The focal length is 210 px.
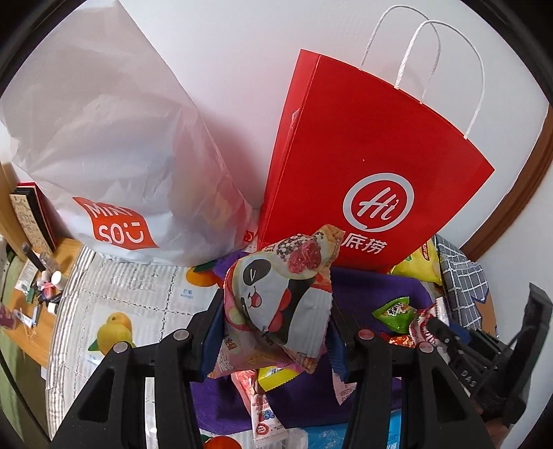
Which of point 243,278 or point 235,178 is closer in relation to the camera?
point 243,278

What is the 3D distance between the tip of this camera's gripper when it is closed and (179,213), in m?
0.108

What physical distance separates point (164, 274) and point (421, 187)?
0.330 meters

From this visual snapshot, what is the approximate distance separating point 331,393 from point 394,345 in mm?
206

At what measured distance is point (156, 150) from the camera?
0.125 meters

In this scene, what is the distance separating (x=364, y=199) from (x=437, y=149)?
0.095 m

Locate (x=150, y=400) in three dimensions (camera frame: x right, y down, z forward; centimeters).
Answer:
(-13.9, 18.3, 15.9)

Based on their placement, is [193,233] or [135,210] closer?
[135,210]

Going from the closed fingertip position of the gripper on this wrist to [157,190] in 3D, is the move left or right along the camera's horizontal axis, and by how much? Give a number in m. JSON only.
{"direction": "left", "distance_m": 0.089}

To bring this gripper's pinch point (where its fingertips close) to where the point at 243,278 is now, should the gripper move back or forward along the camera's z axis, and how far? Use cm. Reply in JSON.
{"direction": "back", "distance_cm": 3.7}

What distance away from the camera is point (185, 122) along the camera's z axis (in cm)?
14.2

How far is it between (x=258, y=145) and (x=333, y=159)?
14.8 centimetres

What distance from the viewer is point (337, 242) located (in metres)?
0.091

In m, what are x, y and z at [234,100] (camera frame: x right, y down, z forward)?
(-0.049, -0.179, 0.228)

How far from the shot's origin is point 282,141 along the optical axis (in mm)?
194

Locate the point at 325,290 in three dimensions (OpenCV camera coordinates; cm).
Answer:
(2.1, 2.0, 8.0)

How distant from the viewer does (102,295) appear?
21.4cm

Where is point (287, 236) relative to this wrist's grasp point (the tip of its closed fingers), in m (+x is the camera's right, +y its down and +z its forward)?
(0.018, -0.039, 0.128)

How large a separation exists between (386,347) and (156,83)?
0.198 metres

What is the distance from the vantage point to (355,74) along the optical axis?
0.106 meters

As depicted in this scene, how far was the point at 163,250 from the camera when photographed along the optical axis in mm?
212

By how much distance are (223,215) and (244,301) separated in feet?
0.534

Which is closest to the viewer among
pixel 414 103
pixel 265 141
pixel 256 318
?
pixel 256 318

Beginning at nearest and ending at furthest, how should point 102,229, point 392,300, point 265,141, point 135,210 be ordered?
point 135,210
point 102,229
point 265,141
point 392,300

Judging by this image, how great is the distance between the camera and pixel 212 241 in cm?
24.1

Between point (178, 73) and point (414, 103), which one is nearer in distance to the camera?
point (414, 103)

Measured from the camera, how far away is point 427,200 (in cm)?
18.8
